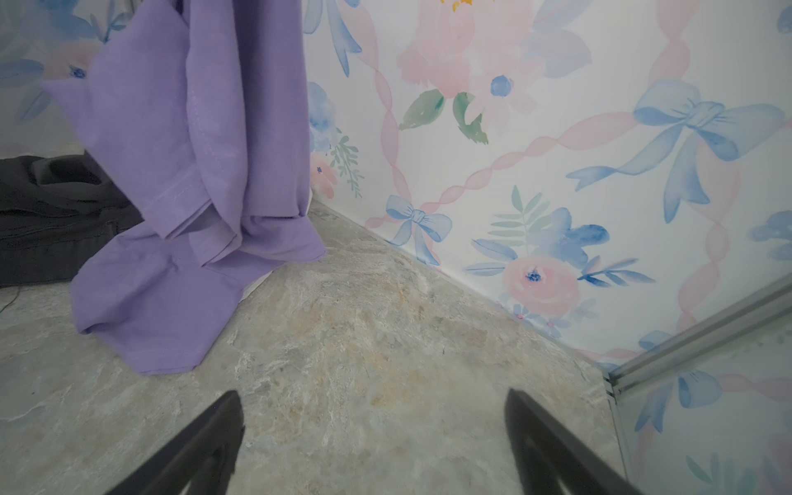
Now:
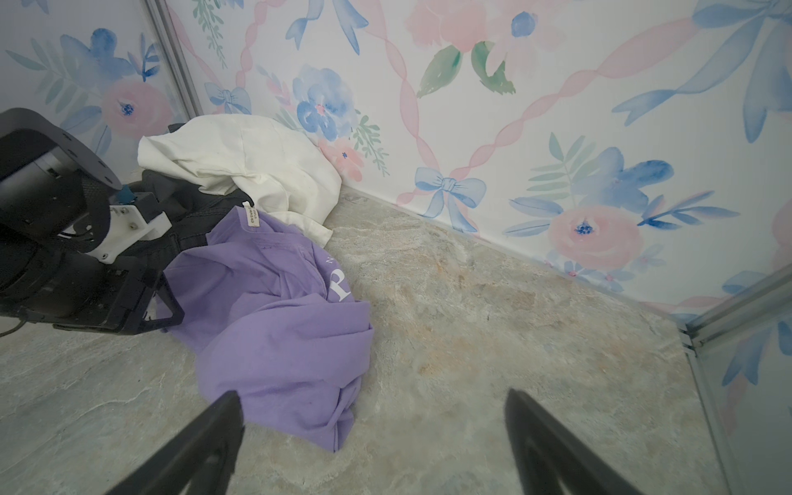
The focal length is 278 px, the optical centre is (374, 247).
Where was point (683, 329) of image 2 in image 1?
[606, 377]
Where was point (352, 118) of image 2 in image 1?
[332, 135]
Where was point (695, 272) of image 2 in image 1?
[618, 326]
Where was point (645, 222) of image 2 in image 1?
[583, 277]
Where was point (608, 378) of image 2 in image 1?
hidden
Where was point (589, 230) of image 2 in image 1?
[538, 278]
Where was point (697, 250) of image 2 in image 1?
[621, 307]
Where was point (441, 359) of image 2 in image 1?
[395, 390]
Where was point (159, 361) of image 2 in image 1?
[66, 370]
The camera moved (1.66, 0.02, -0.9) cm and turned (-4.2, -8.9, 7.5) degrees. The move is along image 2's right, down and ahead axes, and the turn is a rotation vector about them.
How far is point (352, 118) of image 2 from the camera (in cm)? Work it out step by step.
Match in image 1: (332, 135)
Lens distortion: small
Corrected for the turn = (332, 135) rotated by (4.2, 8.9, -7.5) degrees = (359, 116)
Parallax in x = 359 - 352 = 7 px, too small to triangulate
Depth ~ 56.8 cm
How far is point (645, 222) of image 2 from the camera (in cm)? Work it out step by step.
Match in image 1: (583, 277)
Lens distortion: small
Corrected for the turn = (583, 277) rotated by (4.2, 8.9, -7.5) degrees = (661, 225)
Parallax in x = 661 - 645 = 16 px
Pixels from centre = 661 - 374 = 287 px
Depth = (focal length * move right - pixels from centre * move ahead) / parallax = (278 * 1.66 - 287 * (-0.9)) / 16 = (461.48 - (-258.3)) / 16 = 719.78 / 16 = 45.0 cm
